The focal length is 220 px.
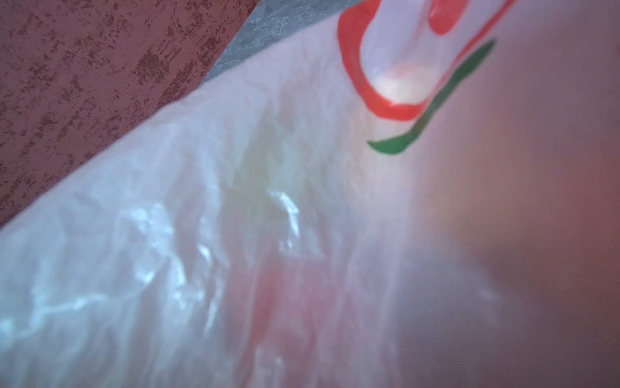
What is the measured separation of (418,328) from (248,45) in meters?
0.302

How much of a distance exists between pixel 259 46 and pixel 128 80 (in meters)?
0.181

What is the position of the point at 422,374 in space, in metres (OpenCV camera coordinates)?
(0.036, 0.053, 0.067)

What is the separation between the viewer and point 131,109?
0.988ft

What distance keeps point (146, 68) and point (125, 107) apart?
0.187 ft

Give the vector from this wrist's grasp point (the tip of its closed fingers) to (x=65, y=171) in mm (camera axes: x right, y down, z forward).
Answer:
(-315, -71, 192)

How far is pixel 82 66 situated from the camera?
251mm

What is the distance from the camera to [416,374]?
79 mm

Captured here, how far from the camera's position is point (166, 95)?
0.321m

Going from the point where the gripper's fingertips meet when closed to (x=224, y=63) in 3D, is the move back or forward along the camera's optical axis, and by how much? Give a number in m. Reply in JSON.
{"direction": "forward", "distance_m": 0.182}

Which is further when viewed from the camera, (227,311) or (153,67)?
(153,67)

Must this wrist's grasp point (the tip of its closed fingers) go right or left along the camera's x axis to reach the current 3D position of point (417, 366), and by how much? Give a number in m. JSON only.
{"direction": "right", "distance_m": 0.037}

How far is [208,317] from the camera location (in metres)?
0.114

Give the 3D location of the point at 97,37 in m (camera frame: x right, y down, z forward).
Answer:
(-0.238, -0.161, 0.249)

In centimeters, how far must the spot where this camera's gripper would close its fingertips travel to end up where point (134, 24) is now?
35.6

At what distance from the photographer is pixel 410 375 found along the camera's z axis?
0.079 m

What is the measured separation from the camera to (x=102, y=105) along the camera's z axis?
279mm

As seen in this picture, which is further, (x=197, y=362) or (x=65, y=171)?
(x=65, y=171)

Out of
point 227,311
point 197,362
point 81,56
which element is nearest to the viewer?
point 197,362

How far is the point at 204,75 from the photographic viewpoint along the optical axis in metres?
0.342

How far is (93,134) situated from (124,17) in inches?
5.59

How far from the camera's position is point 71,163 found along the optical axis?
0.936ft

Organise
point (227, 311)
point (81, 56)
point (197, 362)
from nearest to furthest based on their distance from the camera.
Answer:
point (197, 362), point (227, 311), point (81, 56)

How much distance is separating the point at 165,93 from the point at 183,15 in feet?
0.328

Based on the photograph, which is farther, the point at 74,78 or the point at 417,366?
the point at 74,78

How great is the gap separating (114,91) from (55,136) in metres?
0.083

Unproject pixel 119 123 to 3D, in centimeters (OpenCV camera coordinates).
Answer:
(-25.5, -8.3, 30.0)
